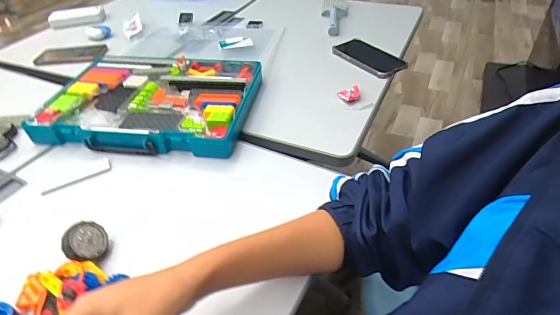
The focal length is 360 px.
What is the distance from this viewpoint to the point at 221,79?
68.4 cm

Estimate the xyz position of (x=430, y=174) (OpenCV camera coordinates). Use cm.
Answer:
(13.4, 1.5, 32.4)

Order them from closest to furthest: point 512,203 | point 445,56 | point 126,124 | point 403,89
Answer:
1. point 512,203
2. point 126,124
3. point 403,89
4. point 445,56

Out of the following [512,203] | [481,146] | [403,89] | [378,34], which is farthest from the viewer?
[403,89]

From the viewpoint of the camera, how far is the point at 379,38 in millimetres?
1082

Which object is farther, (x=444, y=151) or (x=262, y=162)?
(x=262, y=162)

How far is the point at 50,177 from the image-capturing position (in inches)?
21.86

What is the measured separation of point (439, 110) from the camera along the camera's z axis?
68.57 inches

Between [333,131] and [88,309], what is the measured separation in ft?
1.60

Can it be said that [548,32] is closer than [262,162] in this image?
No

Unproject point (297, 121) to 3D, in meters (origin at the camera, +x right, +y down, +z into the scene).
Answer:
(0.033, -0.067, 0.684)

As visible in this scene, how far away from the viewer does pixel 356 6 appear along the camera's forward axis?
3.266 feet

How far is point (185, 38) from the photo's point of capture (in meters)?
0.89

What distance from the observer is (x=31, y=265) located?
453 millimetres

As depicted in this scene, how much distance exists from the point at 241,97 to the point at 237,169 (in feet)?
0.46

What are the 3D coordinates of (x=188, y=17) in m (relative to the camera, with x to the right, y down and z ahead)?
(-0.238, -0.365, 0.947)

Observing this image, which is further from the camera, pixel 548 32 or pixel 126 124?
pixel 548 32

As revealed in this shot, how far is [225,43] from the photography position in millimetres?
829

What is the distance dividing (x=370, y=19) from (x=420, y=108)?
809 mm

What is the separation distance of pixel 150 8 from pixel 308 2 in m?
0.54

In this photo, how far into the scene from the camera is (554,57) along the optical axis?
1866mm

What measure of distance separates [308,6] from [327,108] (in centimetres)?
55.5

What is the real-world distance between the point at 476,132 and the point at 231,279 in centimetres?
25.2
